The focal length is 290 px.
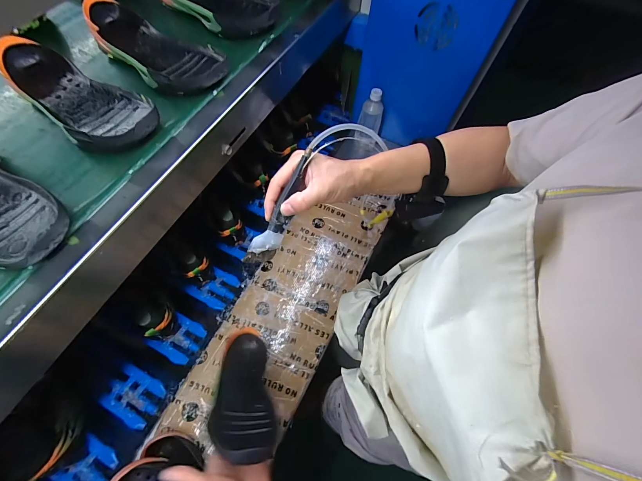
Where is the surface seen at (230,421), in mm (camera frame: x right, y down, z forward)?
(-134, 267, 427)

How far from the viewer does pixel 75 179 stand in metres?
0.386

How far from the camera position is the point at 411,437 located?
308 millimetres

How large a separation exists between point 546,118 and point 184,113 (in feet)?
1.595

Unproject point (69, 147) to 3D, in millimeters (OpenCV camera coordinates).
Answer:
(-358, -132, 414)

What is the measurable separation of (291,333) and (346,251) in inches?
9.94

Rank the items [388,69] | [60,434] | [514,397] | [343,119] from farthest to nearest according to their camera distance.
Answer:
[343,119]
[388,69]
[60,434]
[514,397]

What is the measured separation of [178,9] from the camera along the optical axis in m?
0.561

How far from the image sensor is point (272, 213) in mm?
365

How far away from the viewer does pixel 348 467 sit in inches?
35.18

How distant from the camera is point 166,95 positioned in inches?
18.01

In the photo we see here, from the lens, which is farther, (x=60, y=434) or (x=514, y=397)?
(x=60, y=434)

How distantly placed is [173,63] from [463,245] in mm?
518

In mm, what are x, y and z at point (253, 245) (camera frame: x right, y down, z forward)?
(-84, 7, 365)

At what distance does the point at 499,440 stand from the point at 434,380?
0.186 ft

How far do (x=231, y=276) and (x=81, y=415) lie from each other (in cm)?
40.6

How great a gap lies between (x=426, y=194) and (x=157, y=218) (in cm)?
67.7

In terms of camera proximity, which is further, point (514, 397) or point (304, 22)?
point (304, 22)

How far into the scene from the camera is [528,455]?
17.3cm

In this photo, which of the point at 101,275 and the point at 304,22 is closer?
the point at 101,275

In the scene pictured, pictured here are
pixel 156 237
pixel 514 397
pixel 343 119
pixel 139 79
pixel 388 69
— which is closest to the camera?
pixel 514 397

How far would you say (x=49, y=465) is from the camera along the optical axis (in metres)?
0.518

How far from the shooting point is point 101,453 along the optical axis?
596 millimetres
